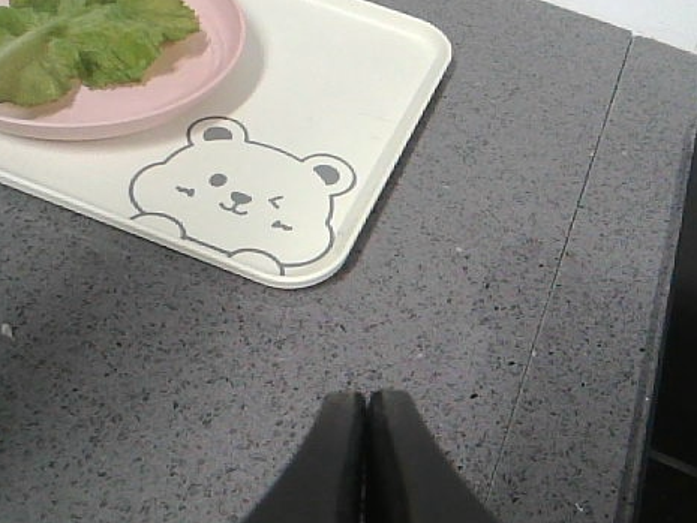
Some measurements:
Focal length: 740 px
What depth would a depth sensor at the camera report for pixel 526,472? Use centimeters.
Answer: 33.2 cm
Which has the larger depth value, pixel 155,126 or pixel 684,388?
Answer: Pixel 155,126
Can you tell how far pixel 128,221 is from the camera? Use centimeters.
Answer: 38.0 cm
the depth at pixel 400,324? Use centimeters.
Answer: 37.6 cm
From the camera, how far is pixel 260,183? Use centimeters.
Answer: 42.4 cm
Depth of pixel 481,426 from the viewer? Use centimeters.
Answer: 34.4 cm
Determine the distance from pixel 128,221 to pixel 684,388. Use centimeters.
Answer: 29.0 cm
